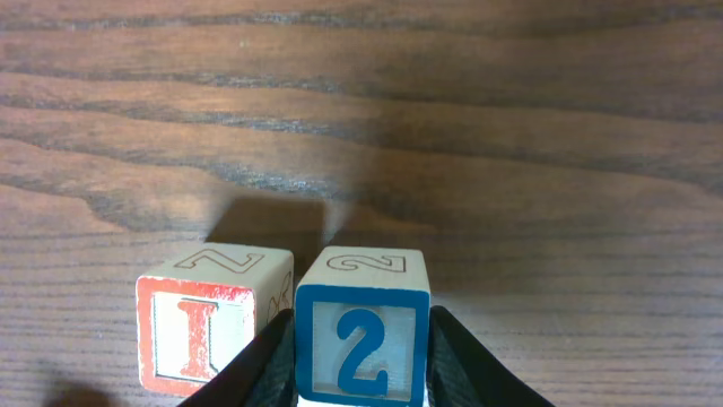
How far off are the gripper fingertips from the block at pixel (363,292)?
The gap between the jaw tips and the block at pixel (363,292) is about 2.1 cm.
